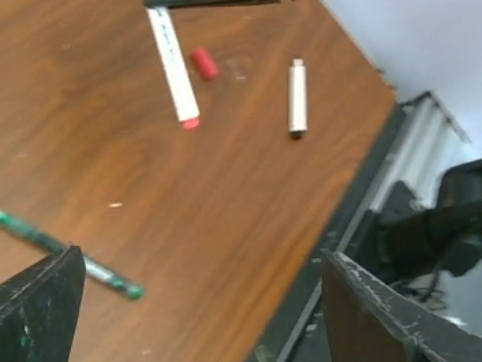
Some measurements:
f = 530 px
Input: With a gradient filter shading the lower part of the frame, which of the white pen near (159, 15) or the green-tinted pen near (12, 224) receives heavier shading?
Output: The green-tinted pen
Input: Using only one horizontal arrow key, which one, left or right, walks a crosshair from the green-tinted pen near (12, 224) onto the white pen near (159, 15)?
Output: Right
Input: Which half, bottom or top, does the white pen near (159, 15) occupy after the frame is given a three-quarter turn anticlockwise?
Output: Top
